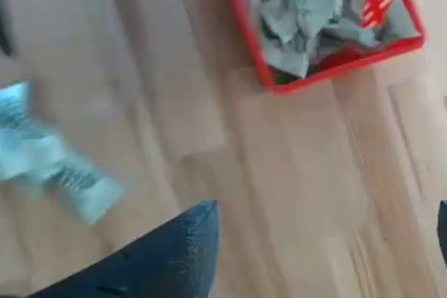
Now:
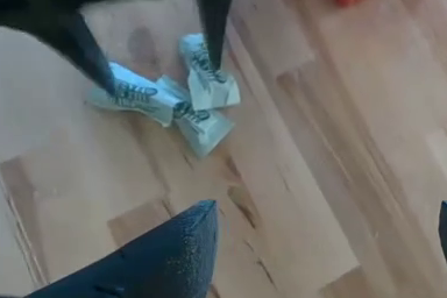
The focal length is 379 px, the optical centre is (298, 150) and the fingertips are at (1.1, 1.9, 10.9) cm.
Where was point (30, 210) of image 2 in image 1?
out of view
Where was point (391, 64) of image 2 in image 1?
[306, 160]
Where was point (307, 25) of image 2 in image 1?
[226, 102]
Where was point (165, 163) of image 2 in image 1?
[34, 239]
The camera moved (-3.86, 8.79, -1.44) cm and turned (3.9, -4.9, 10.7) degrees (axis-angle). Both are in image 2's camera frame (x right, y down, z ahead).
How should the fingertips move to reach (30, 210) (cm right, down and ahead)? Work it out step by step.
In image 1: out of view, so can't triangulate
Estimated depth ≈ 23.0 cm
Right of the camera ≈ -16.5 cm
Down from the camera ≈ 3.6 cm
Offset = (right, down, depth) - fingertips = (-16.5, 3.6, 23.0) - (1.1, 1.9, 10.9) = (-17.6, 1.7, 12.1) cm
Between the fingers? no
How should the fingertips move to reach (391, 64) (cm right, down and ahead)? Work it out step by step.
In image 1: (306, 160)
Lens distortion: small
Without the rotation = (306, 160) rotated by (-3.9, 4.9, -10.7) degrees = (343, 181)
Disparity in y = 181 - 64 = 117 px
Pixels from centre = 181 - 150 = 31 px
Depth = (focal length · move down - pixels from centre · move ahead) / disparity = (379 · 8.79 - 31 · (-1.44)) / 117 = (3331.41 - (-44.64)) / 117 = 3376.05 / 117 = 28.9 cm
Right of the camera = (x - centre x) · depth / focal length = (391 - 298) · 28.9 / 379 = 7.1 cm
Down from the camera = (y - centre y) · depth / focal length = (64 - 150) · 28.9 / 379 = -6.6 cm
Offset = (right, down, depth) - fingertips = (7.1, -6.6, 28.9) - (1.1, 1.9, 10.9) = (6.0, -8.5, 18.0) cm
Between the fingers? no
